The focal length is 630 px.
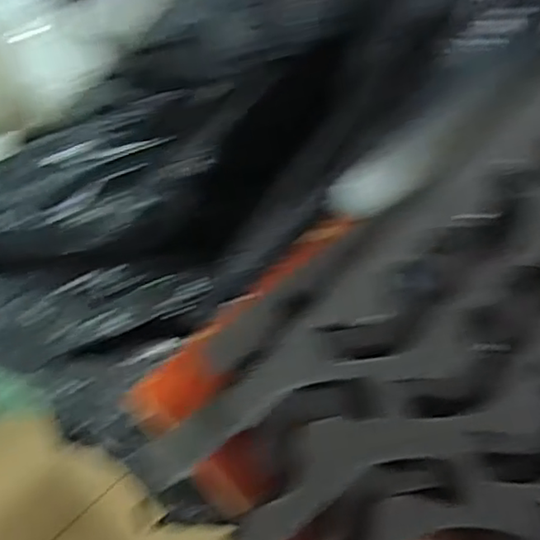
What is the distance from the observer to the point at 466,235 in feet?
1.560

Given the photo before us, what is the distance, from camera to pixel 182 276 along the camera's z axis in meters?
0.709

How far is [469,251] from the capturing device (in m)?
0.475

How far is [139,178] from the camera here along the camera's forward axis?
2.366 ft

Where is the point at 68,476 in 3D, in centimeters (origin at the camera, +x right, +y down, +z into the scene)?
(-45.1, 45.6, 140.3)

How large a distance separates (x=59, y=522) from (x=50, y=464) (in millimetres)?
126

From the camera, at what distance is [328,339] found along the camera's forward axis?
1.430 ft

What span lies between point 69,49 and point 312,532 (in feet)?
3.213

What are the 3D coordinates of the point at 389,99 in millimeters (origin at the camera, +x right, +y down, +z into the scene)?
(104, -151, 560)

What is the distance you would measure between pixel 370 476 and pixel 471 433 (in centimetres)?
7.1

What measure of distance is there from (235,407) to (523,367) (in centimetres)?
19.6

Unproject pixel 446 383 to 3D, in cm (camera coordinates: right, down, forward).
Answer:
(11.7, 7.5, 43.1)

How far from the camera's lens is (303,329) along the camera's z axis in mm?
437

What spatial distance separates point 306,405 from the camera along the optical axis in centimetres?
42.8

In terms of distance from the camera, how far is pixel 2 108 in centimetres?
115.9

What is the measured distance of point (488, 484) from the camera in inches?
15.66

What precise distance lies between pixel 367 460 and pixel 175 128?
1.395ft

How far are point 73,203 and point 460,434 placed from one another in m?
0.506
